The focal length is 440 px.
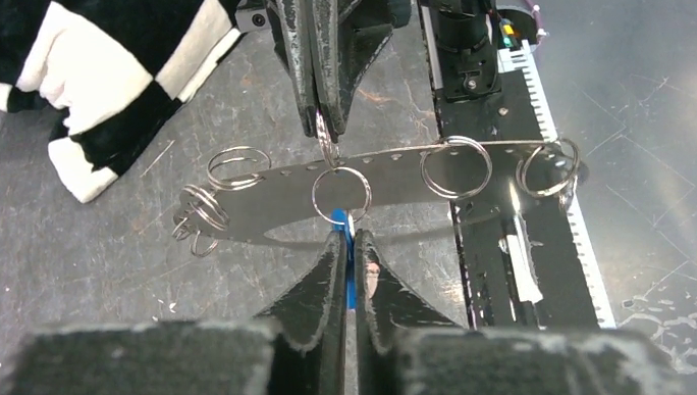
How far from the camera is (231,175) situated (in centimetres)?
57.8

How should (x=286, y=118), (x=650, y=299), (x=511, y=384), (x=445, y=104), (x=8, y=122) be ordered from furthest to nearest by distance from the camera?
(x=8, y=122) → (x=286, y=118) → (x=445, y=104) → (x=650, y=299) → (x=511, y=384)

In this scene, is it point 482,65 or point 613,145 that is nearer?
point 613,145

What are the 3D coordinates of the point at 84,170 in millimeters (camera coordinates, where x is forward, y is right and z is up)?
(606, -362, 36)

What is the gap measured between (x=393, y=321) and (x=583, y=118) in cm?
51.2

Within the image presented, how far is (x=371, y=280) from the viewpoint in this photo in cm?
10.3

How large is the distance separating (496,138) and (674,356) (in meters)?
0.272

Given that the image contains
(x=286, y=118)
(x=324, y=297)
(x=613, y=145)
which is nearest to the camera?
(x=324, y=297)

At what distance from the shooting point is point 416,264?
47.3 centimetres

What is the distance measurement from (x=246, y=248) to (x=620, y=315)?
398 millimetres

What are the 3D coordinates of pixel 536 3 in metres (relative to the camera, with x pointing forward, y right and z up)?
(0.593, 0.260, 0.267)

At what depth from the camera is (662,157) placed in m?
0.460

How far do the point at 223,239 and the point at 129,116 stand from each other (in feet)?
0.704

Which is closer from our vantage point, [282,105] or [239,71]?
[282,105]

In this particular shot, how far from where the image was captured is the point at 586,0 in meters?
0.576

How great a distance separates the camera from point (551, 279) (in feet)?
1.422

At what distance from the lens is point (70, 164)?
1.986 feet

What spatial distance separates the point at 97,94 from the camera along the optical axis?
1.828 ft

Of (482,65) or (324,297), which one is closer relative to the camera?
(324,297)

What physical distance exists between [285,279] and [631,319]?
346 mm

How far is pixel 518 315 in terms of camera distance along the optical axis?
0.428 metres

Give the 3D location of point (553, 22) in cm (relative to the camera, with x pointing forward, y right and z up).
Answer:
(57.2, 27.4, 23.2)

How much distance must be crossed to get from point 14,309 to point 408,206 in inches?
20.13
